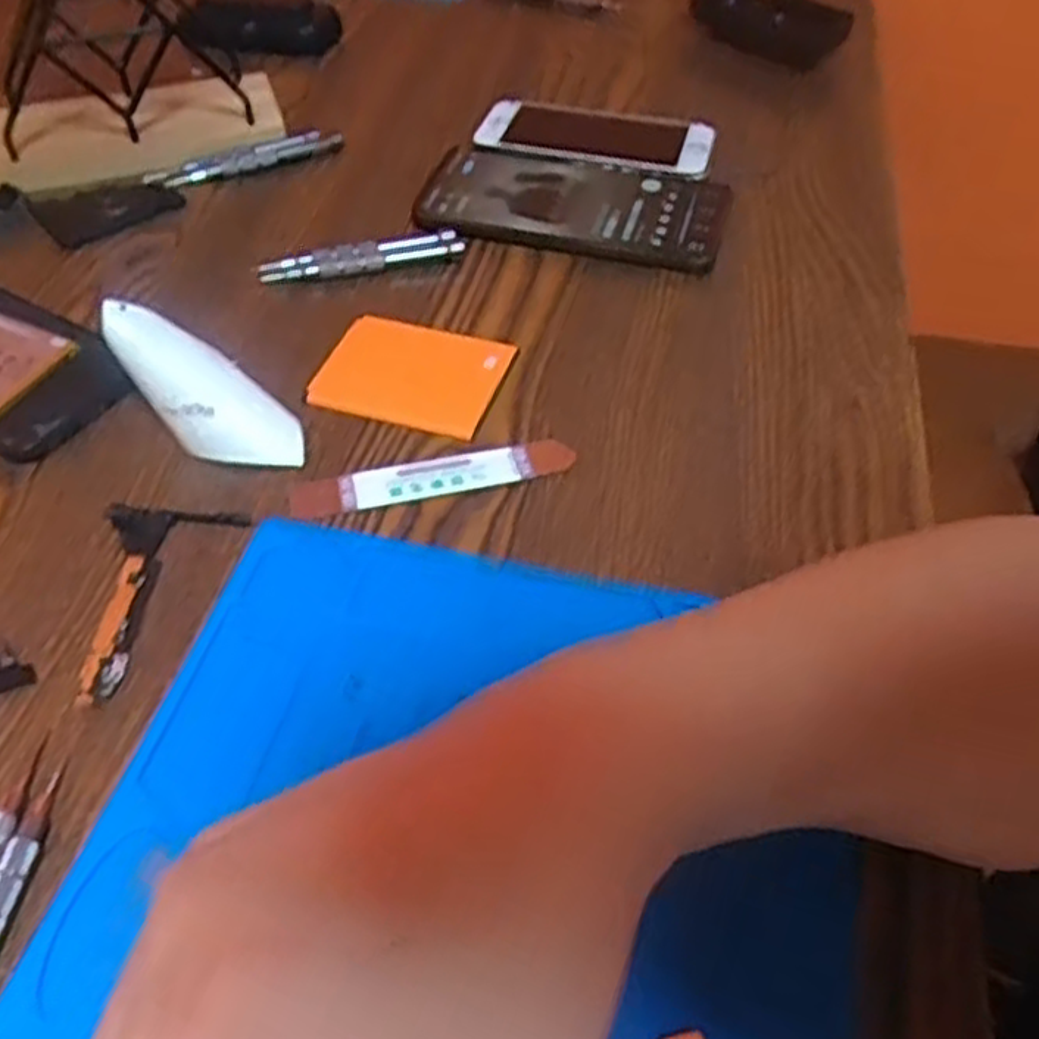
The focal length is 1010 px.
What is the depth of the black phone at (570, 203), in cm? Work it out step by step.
Edges: (425, 184), (723, 232)
Actual size parallel to the image plane ≈ 16.4 cm
Size in pixels = √((723 − 425)² + (232 − 184)²) = 302 px
Depth = focal length × actual size / size in pixels = 1010 × 16.4 / 302 = 54.8 cm
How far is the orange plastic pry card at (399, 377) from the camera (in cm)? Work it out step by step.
Edges: (327, 356), (494, 394)
Actual size parallel to the image plane ≈ 7.8 cm
Size in pixels = √((494 − 327)² + (394 − 356)²) = 171 px
Depth = focal length × actual size / size in pixels = 1010 × 7.8 / 171 = 46.1 cm
